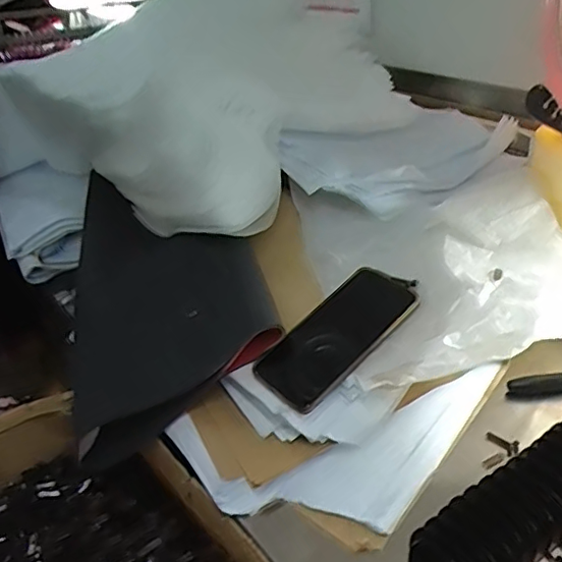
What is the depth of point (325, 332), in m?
0.536
